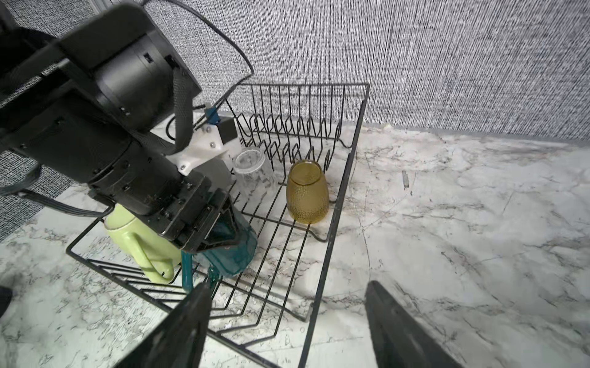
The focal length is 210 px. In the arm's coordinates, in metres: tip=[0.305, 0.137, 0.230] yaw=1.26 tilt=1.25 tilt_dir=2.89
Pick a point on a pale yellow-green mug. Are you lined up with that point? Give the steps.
Pale yellow-green mug: at (141, 242)
Where the gripper would land if it went straight down: (310, 339)
Error right in the image ~ -0.221 m
Error up in the image ~ 0.106 m
Image right, in the arm's axes = (cos(yaw), sin(yaw)) = (cos(1.26), sin(1.26)) = (0.306, 0.952)
Image up, in the arm's axes = (-sin(yaw), cos(yaw)) = (-0.952, 0.306)
Move = error right * image right + error up * image up = -0.221 * (0.306, 0.952) + 0.106 * (-0.952, 0.306) = (-0.169, -0.178) m
Target = tip + move = (0.305, 0.137) + (-0.169, -0.178) = (0.136, -0.041) m
Length of the move = sqrt((-0.169)**2 + (-0.178)**2) = 0.245 m
Lined up (within 0.02 m)? 0.245 >= 0.02, so no
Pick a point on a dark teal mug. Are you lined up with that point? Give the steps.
Dark teal mug: at (233, 254)
Where the gripper would land if it went straight down: (310, 339)
Error right in the image ~ -0.093 m
Error up in the image ~ 0.086 m
Image right, in the arm's axes = (cos(yaw), sin(yaw)) = (cos(1.26), sin(1.26)) = (0.306, 0.952)
Image up, in the arm's axes = (-sin(yaw), cos(yaw)) = (-0.952, 0.306)
Move = error right * image right + error up * image up = -0.093 * (0.306, 0.952) + 0.086 * (-0.952, 0.306) = (-0.110, -0.062) m
Target = tip + move = (0.305, 0.137) + (-0.110, -0.062) = (0.195, 0.075) m
Length of the move = sqrt((-0.110)**2 + (-0.062)**2) = 0.126 m
Lined up (within 0.02 m)? 0.126 >= 0.02, so no
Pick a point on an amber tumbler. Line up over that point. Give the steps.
Amber tumbler: at (308, 192)
Where the gripper would land if it went straight down: (310, 339)
Error right in the image ~ 0.006 m
Error up in the image ~ 0.168 m
Image right, in the arm's axes = (cos(yaw), sin(yaw)) = (cos(1.26), sin(1.26)) = (0.306, 0.952)
Image up, in the arm's axes = (-sin(yaw), cos(yaw)) = (-0.952, 0.306)
Move = error right * image right + error up * image up = 0.006 * (0.306, 0.952) + 0.168 * (-0.952, 0.306) = (-0.158, 0.057) m
Target = tip + move = (0.305, 0.137) + (-0.158, 0.057) = (0.147, 0.194) m
Length of the move = sqrt((-0.158)**2 + 0.057**2) = 0.168 m
Lined up already (within 0.02 m)? 0.168 >= 0.02, so no
